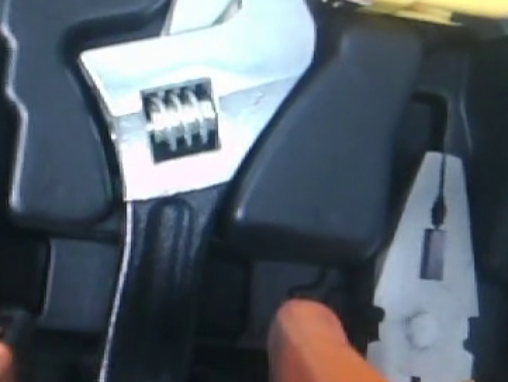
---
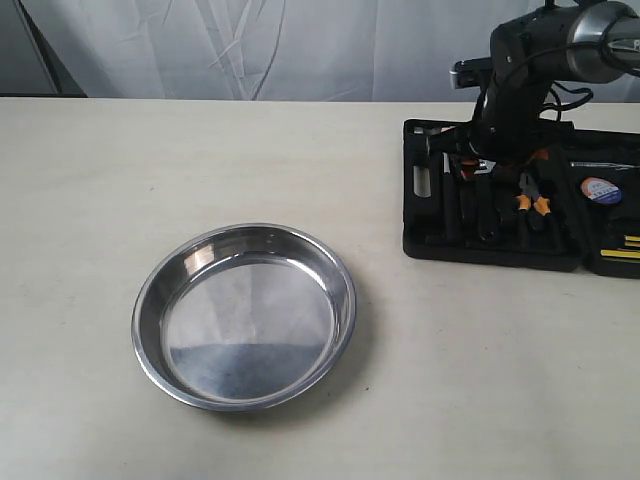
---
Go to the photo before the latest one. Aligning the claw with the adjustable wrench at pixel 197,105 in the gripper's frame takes 0.007 meters to the right and 0.042 meters up.
